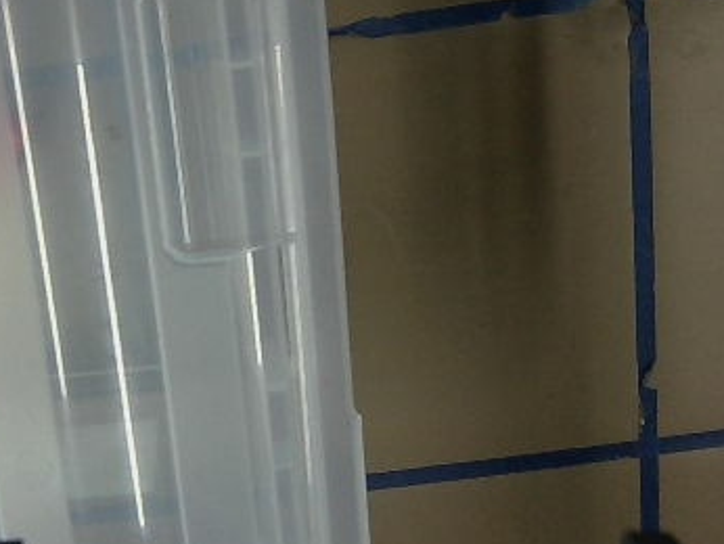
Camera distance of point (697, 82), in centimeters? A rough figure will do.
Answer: 48 cm
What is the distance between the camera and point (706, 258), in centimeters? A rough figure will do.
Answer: 51 cm
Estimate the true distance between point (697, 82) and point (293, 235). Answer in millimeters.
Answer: 276 mm
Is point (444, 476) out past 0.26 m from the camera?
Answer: yes
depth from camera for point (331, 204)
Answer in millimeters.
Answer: 287 mm
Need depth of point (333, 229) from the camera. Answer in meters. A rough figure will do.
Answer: 0.29 m
